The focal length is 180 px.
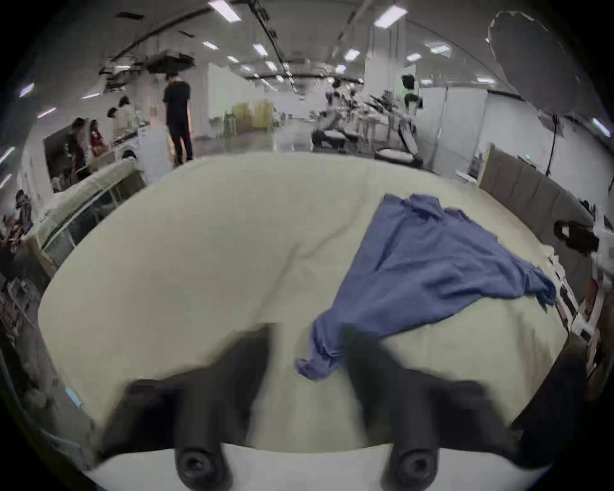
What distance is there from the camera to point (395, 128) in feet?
6.90

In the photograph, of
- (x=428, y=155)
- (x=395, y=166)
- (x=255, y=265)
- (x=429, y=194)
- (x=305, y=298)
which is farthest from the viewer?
(x=428, y=155)

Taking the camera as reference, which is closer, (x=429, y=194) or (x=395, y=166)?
(x=429, y=194)

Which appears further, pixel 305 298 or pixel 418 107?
pixel 418 107

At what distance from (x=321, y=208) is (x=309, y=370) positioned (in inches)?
12.78

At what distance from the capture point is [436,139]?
2.42 meters

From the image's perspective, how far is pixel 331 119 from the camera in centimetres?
309.0

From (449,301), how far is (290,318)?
22.7 centimetres

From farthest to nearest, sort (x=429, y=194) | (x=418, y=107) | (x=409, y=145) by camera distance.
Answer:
1. (x=409, y=145)
2. (x=418, y=107)
3. (x=429, y=194)

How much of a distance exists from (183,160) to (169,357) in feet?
10.23

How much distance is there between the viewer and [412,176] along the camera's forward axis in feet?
2.45

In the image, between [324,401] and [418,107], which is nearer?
[324,401]

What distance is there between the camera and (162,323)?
16.5 centimetres

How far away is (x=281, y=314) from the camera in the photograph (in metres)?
0.20

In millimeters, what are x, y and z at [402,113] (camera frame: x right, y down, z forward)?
(1210, -1697, 1696)

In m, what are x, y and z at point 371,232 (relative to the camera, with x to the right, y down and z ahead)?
(0.119, -0.025, 0.322)

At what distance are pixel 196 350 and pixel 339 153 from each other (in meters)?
3.59

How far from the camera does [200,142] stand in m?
4.99

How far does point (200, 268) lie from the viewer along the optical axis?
0.24m

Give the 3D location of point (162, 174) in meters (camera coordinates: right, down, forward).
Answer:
(-1.975, -0.984, 1.832)

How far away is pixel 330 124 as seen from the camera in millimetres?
3176

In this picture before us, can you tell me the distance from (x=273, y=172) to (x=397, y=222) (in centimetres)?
46.1

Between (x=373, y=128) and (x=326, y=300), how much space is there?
13.835ft
